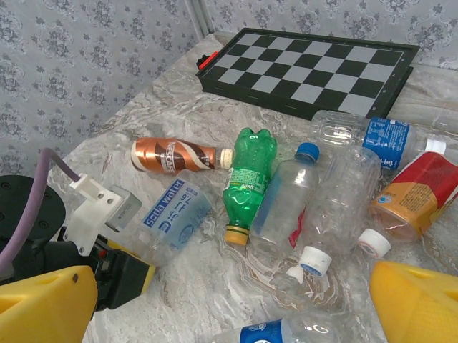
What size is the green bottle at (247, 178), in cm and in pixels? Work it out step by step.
Real size: about 15.9 cm
Edges: (232, 242), (260, 130)
Apparent size = sqrt((260 - 232)^2 + (242 - 130)^2) = 115 px
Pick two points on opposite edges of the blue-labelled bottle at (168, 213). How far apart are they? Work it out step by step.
Real size: about 6.7 cm
Edges: (154, 203), (193, 232)
Apparent size = sqrt((193 - 154)^2 + (232 - 203)^2) = 49 px
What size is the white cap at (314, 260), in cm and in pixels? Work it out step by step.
Real size: about 3.0 cm
Edges: (301, 255), (328, 267)
Apparent size = sqrt((328 - 301)^2 + (267 - 255)^2) = 30 px
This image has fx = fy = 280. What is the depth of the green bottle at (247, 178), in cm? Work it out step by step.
Depth = focal length * real size / apparent size = 280 * 15.9 / 115 = 38.7 cm
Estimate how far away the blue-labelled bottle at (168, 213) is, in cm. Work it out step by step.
Depth = focal length * real size / apparent size = 280 * 6.7 / 49 = 38.3 cm
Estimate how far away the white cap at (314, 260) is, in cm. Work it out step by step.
Depth = focal length * real size / apparent size = 280 * 3.0 / 30 = 28.0 cm
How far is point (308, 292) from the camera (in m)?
0.32
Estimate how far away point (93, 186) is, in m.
0.28
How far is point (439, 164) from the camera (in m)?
0.30
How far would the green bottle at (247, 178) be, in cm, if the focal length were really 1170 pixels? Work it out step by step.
Depth = focal length * real size / apparent size = 1170 * 15.9 / 115 = 161.8 cm
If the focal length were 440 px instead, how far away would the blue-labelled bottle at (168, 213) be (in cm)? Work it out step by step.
Depth = focal length * real size / apparent size = 440 * 6.7 / 49 = 60.2 cm
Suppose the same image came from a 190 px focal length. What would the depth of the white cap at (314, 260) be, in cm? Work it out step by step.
Depth = focal length * real size / apparent size = 190 * 3.0 / 30 = 19.0 cm
